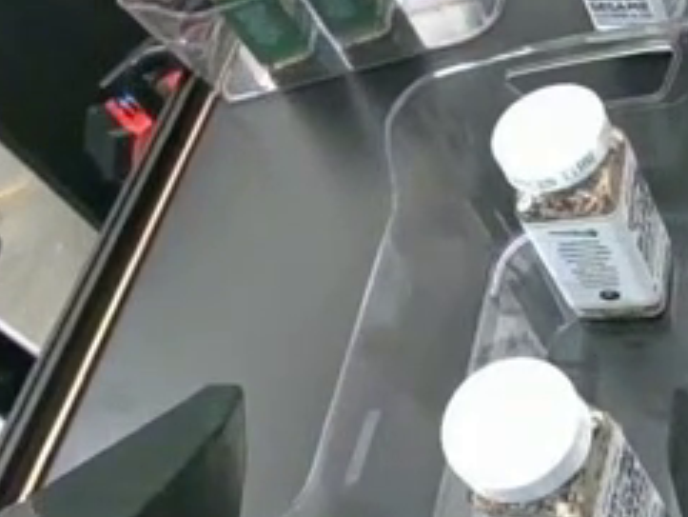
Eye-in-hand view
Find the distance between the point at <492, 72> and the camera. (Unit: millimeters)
407 mm
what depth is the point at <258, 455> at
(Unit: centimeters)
47.8 cm
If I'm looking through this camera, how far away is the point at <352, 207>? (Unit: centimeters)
55.6 cm
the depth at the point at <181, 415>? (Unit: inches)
3.8 in
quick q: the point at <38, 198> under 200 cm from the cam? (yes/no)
no
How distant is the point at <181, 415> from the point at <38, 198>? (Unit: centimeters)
258.0 cm
